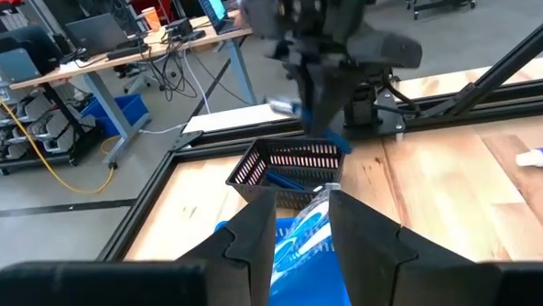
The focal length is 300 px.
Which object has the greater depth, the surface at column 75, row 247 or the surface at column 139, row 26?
surface at column 139, row 26
